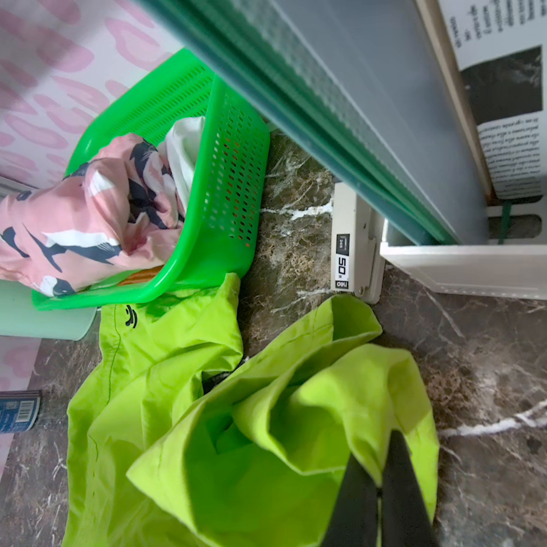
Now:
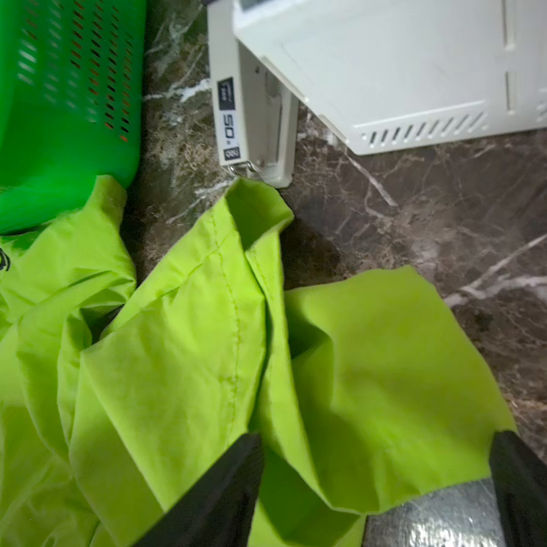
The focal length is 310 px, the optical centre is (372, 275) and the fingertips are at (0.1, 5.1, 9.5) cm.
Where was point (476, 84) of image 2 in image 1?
[533, 284]
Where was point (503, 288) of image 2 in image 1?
out of view
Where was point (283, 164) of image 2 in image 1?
[375, 288]
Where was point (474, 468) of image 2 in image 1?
out of view
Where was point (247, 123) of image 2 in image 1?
[356, 265]
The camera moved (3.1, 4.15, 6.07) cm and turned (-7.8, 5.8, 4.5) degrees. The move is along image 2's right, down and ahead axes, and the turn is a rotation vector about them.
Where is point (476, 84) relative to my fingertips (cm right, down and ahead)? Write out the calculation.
Match in image 1: (533, 284)
Lens distortion: small, but non-square pixels can throw off triangulation
Depth by eye ≈ 11.6 cm
Right of the camera ≈ 3.9 cm
Down from the camera ≈ -6.7 cm
Offset = (right, down, depth) - fingertips = (3.9, -6.7, 11.6) - (0.1, 5.1, 9.5) = (3.8, -11.8, 2.1) cm
Is that point where the fingertips would close? no
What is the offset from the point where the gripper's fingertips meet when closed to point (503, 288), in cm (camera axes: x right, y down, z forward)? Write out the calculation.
Match in image 1: out of view, so can't triangulate
Depth by eye ≈ 14.3 cm
Right of the camera = (x - centre x) × depth / focal length = (503 - 372) × 14.3 / 310 = 6.0 cm
Down from the camera = (y - centre y) × depth / focal length = (288 - 275) × 14.3 / 310 = 0.6 cm
Offset = (right, down, depth) - fingertips = (6.0, 0.6, 14.3) - (0.1, 5.1, 9.5) = (5.9, -4.5, 4.8) cm
Is that point where the fingertips would close? no
